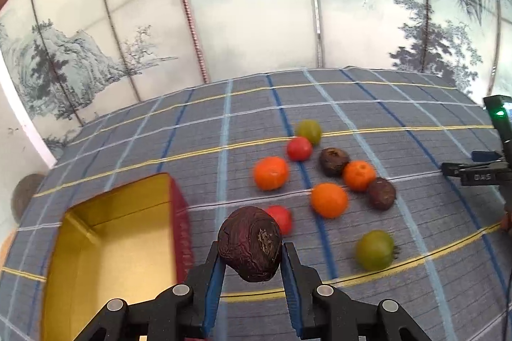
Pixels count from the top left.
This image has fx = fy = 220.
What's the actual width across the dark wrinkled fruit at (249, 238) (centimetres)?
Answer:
Probably around 3.6 cm.
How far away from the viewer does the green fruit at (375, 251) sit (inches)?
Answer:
Roughly 6.1 in.
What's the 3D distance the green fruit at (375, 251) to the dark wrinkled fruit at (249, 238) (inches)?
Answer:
About 4.7 in apart.
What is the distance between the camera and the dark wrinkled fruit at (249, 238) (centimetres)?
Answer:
Looks like 10.1 cm.
